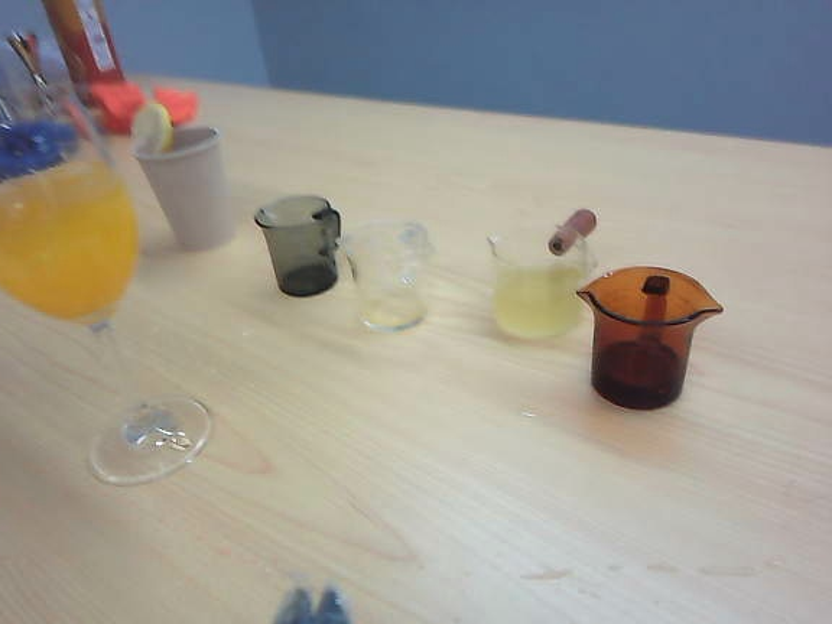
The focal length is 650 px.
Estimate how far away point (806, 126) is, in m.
1.54
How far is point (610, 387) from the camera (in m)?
0.37
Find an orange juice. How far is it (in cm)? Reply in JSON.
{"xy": [54, 237], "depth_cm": 29.4}
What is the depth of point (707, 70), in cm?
160.7
